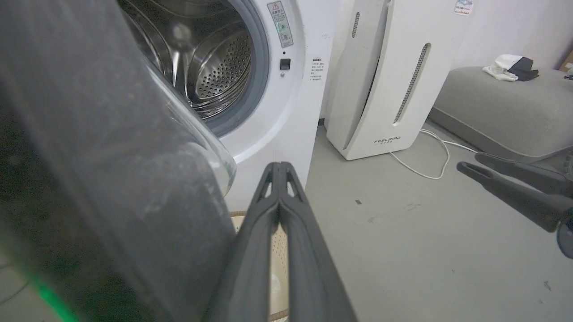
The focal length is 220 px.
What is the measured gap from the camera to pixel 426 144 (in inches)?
43.85

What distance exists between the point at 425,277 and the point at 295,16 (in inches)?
29.02

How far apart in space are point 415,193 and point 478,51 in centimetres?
96.9

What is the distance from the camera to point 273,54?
435 mm

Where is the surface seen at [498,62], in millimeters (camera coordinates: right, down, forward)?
(1053, -454, 990)

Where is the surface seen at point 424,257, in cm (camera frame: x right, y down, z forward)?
(42.7, 30.9, 63.7)

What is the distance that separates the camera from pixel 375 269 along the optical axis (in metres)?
0.60

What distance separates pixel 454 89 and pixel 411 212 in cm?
75.6

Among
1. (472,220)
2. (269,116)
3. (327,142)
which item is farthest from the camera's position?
(327,142)

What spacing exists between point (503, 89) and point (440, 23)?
1.752ft

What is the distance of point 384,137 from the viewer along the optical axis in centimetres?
91.2

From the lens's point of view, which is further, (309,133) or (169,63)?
(169,63)

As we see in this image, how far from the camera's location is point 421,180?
913 mm

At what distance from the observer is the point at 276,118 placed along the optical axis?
523mm

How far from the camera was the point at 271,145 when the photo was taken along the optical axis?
1.785 feet

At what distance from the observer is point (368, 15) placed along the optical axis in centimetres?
70.3

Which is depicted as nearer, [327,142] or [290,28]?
[290,28]

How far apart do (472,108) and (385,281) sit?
964mm

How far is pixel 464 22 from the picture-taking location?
2.211 ft

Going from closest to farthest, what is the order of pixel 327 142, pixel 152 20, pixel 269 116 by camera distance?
pixel 269 116, pixel 152 20, pixel 327 142

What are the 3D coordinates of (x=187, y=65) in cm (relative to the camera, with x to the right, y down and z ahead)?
(-31.9, -30.0, 72.5)

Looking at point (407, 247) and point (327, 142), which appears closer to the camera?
point (407, 247)

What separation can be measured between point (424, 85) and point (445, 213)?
0.48 metres
